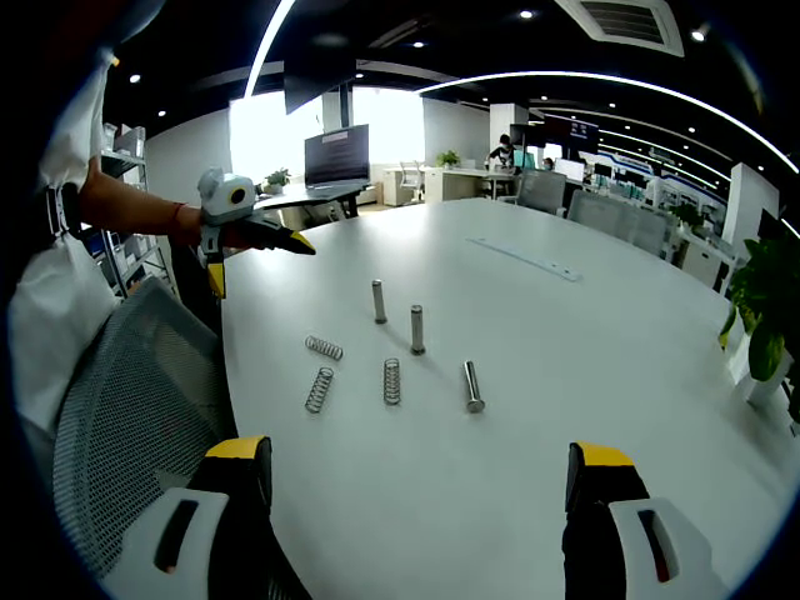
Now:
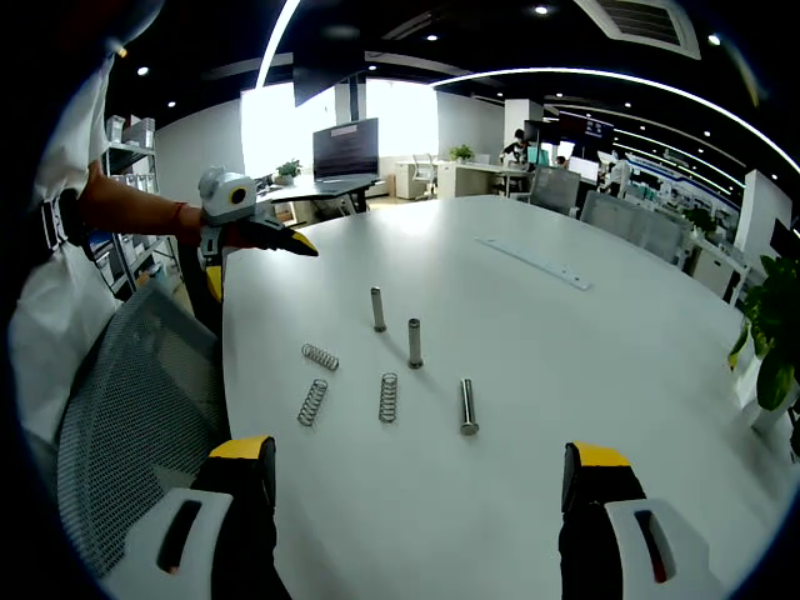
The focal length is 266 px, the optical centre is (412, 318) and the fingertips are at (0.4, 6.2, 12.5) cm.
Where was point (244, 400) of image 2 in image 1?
[248, 392]
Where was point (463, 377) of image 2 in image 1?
[465, 360]
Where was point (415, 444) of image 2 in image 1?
[420, 425]
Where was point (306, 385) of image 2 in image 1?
[312, 374]
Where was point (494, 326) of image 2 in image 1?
[491, 316]
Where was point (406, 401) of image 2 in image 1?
[410, 385]
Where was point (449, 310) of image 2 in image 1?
[446, 304]
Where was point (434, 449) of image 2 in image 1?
[441, 428]
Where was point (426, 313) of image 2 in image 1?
[425, 305]
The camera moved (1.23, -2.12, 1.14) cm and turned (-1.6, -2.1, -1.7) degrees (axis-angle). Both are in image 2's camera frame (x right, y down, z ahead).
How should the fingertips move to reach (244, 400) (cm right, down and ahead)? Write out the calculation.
In image 1: (248, 392)
Lens distortion: too large to triangulate
Depth ≈ 23.9 cm
Right of the camera ≈ -18.4 cm
Down from the camera ≈ 9.0 cm
From the fingertips = (right, down, depth) - fingertips = (-18.4, 9.0, 23.9) - (0.4, 6.2, 12.5) = (-18.8, 2.8, 11.4) cm
Between the fingers? no
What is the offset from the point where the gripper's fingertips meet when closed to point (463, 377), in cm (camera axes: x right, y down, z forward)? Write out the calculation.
In image 1: (465, 360)
Lens distortion: small
Without the rotation = (465, 360) rotated by (1.6, 2.1, 1.7) degrees = (474, 354)
Disparity in y = 354 - 377 = -23 px
Pixels from centre = 354 - 318 = 36 px
Depth = (focal length · move down - pixels from centre · move ahead) / disparity = (266 · (-2.12) - 36 · 1.14) / (-23) = (-563.92 - 41.04) / (-23) = -604.96 / (-23) = 26.3 cm
Right of the camera ≈ 5.2 cm
Down from the camera ≈ 6.0 cm
From the fingertips = (right, down, depth) - fingertips = (5.2, 6.0, 26.3) - (0.4, 6.2, 12.5) = (4.8, -0.2, 13.8) cm
Between the fingers? no
